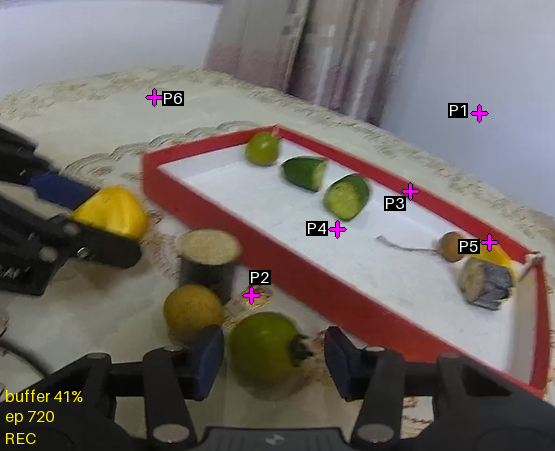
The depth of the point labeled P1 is 993 mm.
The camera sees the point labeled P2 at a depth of 206 mm.
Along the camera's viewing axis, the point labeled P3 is 327 mm out.
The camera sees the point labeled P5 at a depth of 273 mm.
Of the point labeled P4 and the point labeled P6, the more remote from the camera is the point labeled P6.
